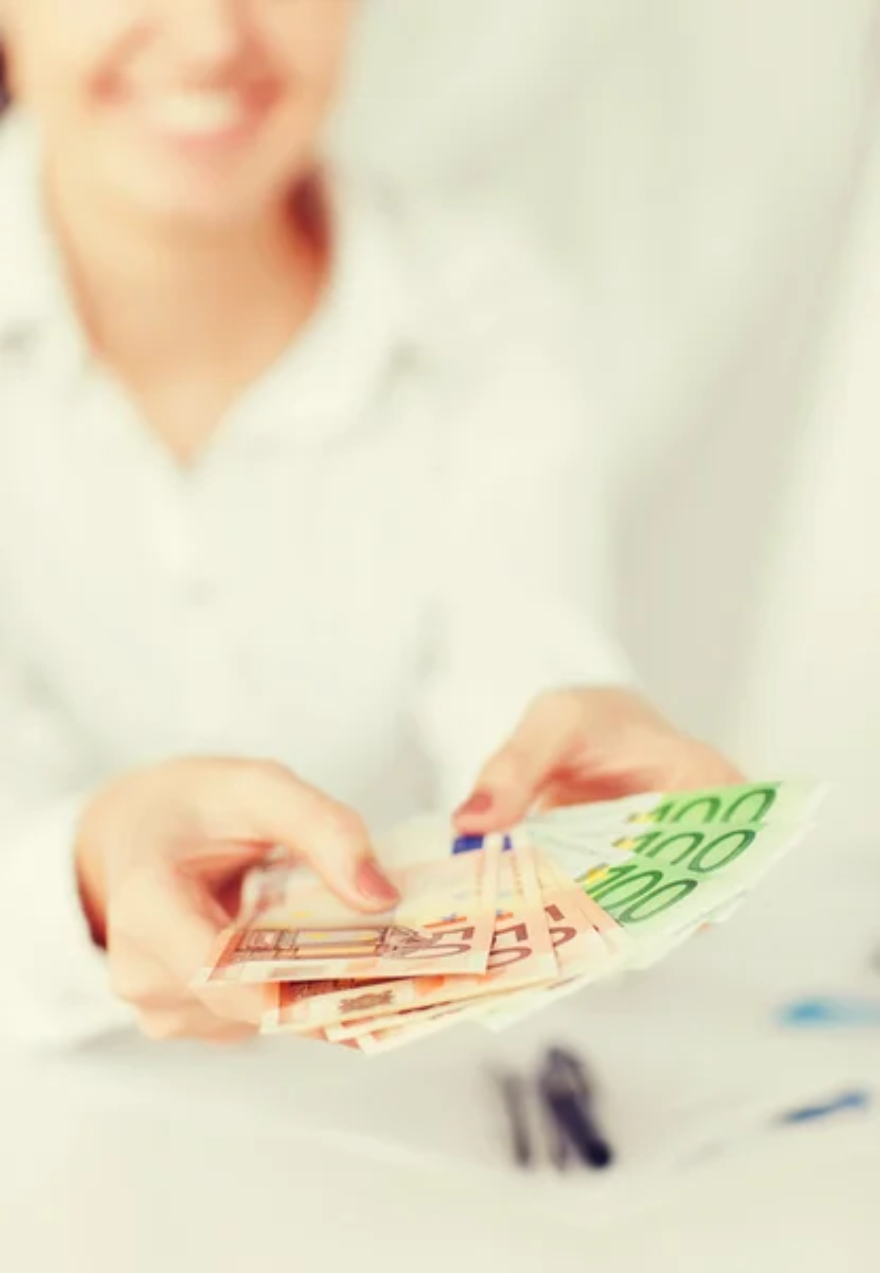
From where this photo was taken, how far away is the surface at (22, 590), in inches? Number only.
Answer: 43.5
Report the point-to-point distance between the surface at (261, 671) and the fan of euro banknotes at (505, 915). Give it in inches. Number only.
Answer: 14.2
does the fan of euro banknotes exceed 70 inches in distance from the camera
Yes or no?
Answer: No
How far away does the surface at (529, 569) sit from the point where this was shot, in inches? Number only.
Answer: 43.6
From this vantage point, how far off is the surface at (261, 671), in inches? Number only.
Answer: 44.5
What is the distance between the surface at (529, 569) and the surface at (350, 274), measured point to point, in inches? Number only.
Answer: 7.5
